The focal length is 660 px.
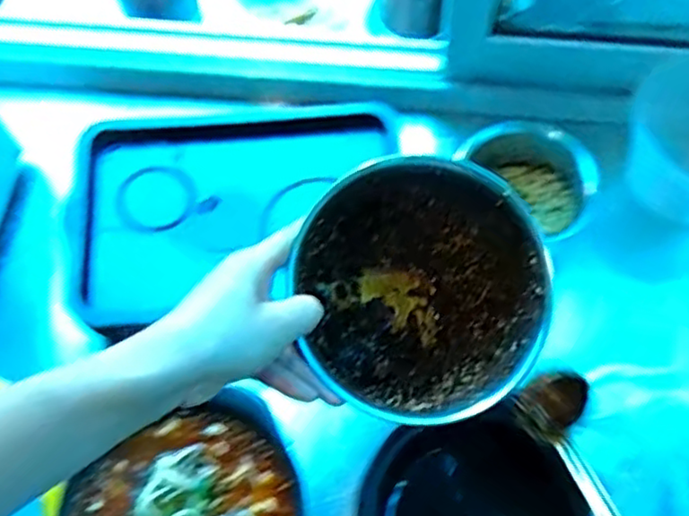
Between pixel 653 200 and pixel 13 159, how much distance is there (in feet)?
2.16

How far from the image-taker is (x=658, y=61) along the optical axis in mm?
670

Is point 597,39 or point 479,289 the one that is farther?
point 597,39

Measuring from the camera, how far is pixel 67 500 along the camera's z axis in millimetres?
505

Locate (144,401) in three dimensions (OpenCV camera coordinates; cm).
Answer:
(-9.1, 6.8, 31.1)

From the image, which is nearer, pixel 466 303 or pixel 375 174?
pixel 375 174

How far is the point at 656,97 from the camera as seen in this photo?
26.99 inches

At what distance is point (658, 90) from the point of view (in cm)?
68.3

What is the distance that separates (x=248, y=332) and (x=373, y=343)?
162 mm

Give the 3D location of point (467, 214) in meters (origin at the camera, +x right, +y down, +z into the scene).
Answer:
(0.085, -0.028, 0.452)

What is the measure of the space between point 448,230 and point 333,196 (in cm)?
10.8

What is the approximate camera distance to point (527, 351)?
0.39 m

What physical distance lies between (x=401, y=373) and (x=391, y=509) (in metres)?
0.15

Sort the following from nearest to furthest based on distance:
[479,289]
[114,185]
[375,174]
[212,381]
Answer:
[212,381] → [375,174] → [479,289] → [114,185]

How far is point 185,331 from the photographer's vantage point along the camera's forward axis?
31.9cm

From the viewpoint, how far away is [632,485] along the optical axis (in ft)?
1.63

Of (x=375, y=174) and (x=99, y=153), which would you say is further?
(x=99, y=153)

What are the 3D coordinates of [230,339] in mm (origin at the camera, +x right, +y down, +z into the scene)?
(-53, 40, 319)

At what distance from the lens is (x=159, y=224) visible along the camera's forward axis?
666 millimetres

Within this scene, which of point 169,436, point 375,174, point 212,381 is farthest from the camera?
point 169,436

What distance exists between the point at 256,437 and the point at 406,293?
0.548 ft

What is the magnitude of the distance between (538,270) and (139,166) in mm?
424

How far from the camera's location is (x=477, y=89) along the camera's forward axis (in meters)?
0.74
